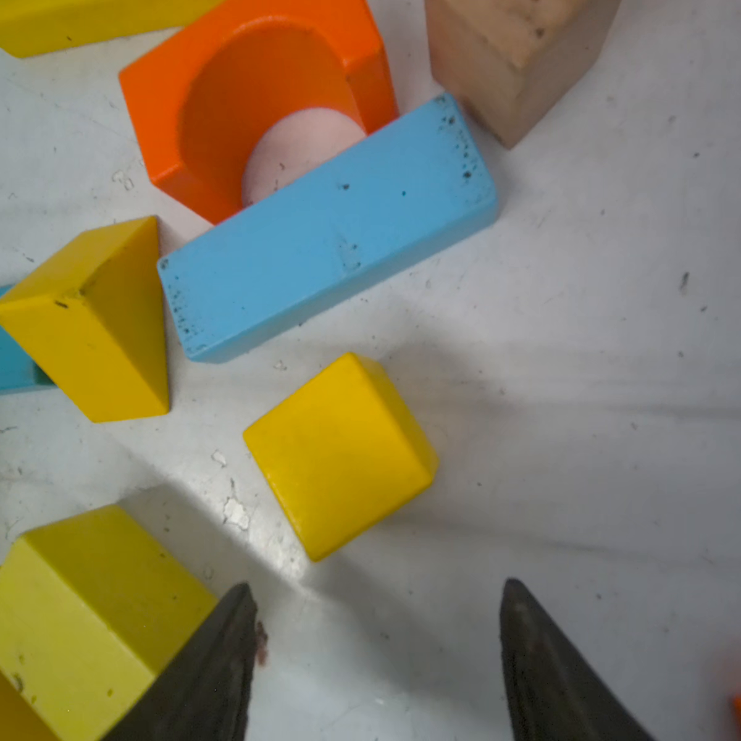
- the blue bar seen at (330, 224) sideways correction: 1.1 cm to the left.
- end effector to the yellow wedge seen at (92, 322) axial: 3.6 cm.
- the yellow cube seen at (339, 456) up/down offset (gripper frame): 3.5 cm up.
